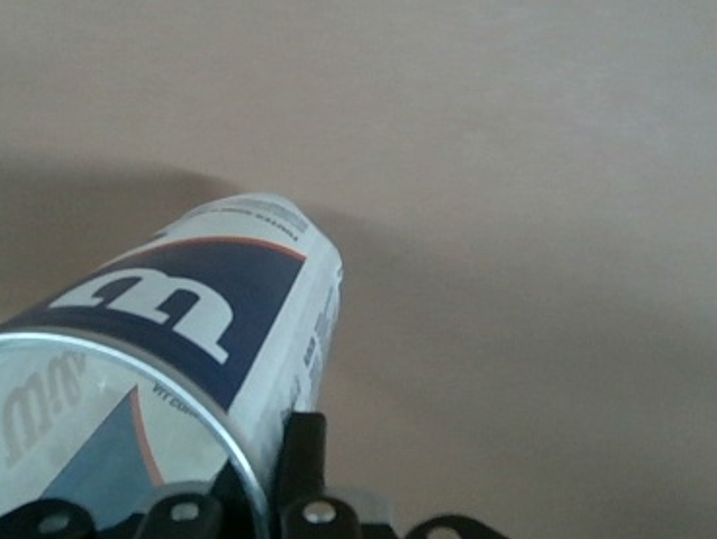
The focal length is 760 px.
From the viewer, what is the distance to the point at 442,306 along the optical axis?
396mm

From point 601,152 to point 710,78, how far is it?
69 millimetres

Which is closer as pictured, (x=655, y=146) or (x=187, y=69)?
(x=187, y=69)

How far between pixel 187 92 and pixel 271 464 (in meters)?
0.245

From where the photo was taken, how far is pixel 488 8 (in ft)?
1.174

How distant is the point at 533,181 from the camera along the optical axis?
1.268 feet

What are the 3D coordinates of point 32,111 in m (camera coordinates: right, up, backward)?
(-0.149, 0.071, -0.331)

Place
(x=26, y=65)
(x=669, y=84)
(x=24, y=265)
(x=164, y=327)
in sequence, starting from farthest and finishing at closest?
1. (x=669, y=84)
2. (x=24, y=265)
3. (x=26, y=65)
4. (x=164, y=327)

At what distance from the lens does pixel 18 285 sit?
1.152ft

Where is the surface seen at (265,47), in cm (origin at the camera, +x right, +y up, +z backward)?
(-4.4, 10.4, -34.3)

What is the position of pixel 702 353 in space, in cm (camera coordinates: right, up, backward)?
(19.2, -4.6, -43.4)

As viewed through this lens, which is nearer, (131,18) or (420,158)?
(131,18)

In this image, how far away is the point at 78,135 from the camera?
1.108ft

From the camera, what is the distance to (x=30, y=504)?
119mm

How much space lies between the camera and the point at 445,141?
1.220ft

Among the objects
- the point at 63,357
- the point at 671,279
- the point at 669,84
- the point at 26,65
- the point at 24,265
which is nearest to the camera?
the point at 63,357

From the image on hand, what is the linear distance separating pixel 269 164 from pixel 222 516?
0.839 feet

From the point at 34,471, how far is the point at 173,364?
0.233ft

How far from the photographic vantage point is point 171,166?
35.0 centimetres

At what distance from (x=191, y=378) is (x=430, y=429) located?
304 mm

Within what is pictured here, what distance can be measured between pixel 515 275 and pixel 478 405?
7.4 centimetres

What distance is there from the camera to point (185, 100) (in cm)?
34.3
